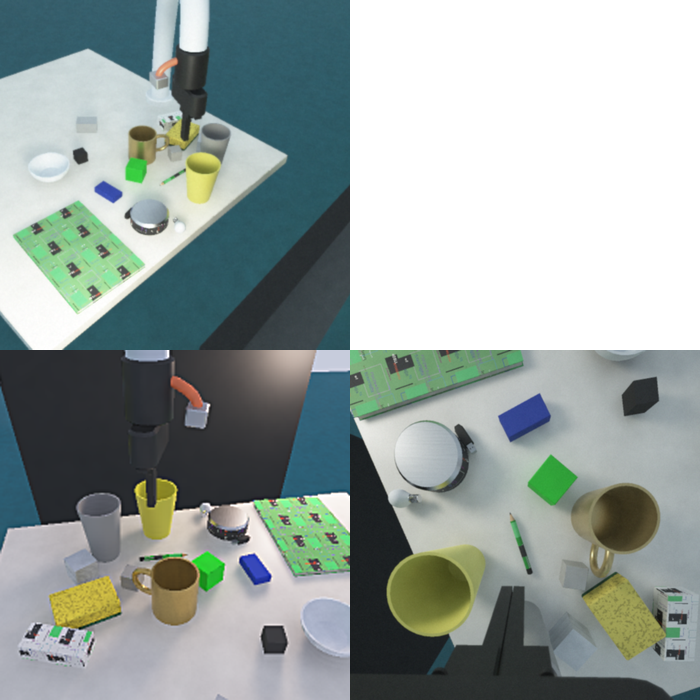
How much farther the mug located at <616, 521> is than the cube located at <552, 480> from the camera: 0.041 meters.
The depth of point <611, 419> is 0.255 meters.
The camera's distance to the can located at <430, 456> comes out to 0.227 meters.
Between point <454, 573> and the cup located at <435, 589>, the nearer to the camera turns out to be the cup located at <435, 589>.
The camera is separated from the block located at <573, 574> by 0.242 meters.
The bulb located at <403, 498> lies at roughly 0.245 meters from the camera.
